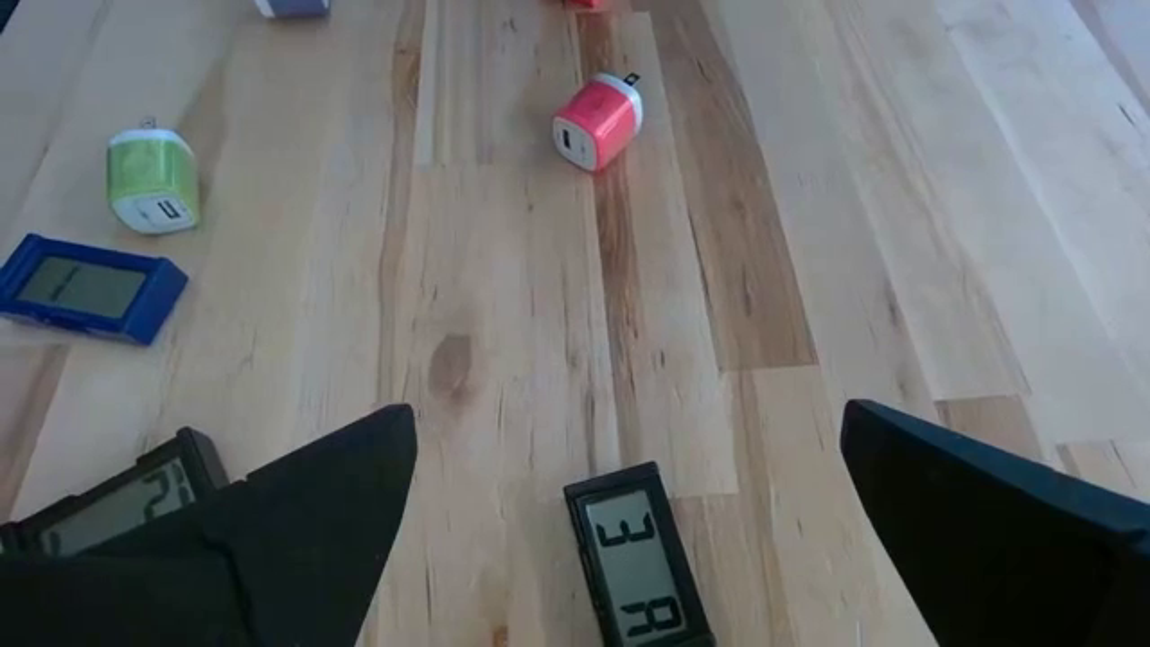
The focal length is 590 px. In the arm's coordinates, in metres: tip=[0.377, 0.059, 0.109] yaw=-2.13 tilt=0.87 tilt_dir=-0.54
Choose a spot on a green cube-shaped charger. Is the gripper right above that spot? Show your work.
Green cube-shaped charger: pixel (150, 180)
Going straight down, the gripper lands at: (623, 527)
Gap right in the image ≈ -0.196 m
Gap up in the image ≈ 0.132 m
Image right, in the arm's axes = (cos(yaw), sin(yaw)) = (cos(-2.13), sin(-2.13)) = (-0.531, -0.848)
Image up, in the arm's axes = (-sin(yaw), cos(yaw)) = (0.848, -0.531)
Move = gap right × image right + gap up × image up = -0.196 × (-0.531, -0.848) + 0.132 × (0.848, -0.531) = (0.216, 0.096) m
New position = tip + move = (0.377, 0.059) + (0.216, 0.096) = (0.593, 0.155) m
Distance to move = √(0.216² + 0.096²) = 0.236 m
Lined up (within 0.02 m)? 0.236 ≥ 0.02, so no
